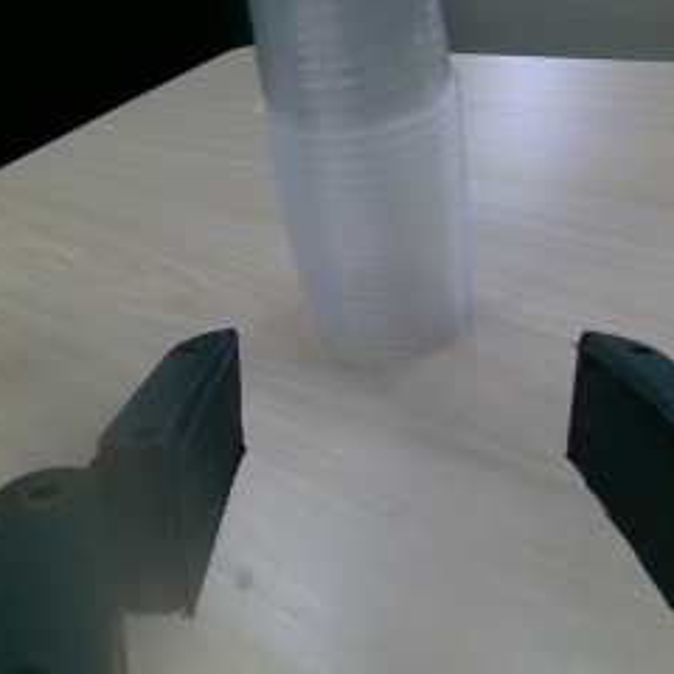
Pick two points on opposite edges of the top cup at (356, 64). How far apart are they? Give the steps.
True size: about 5.9 cm
Edges: (259, 64), (447, 64)
Size in pixels = 447 - 259 = 188 px
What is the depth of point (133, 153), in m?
0.457
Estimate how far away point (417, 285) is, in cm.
22.0
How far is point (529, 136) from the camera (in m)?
0.377
